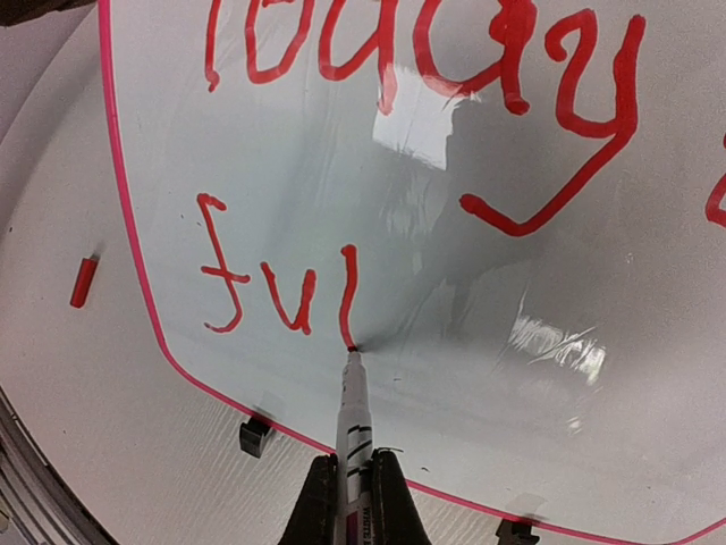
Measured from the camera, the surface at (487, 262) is 102 mm away.
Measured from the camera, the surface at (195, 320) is 176 mm away.
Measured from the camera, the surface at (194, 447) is 234 mm away.
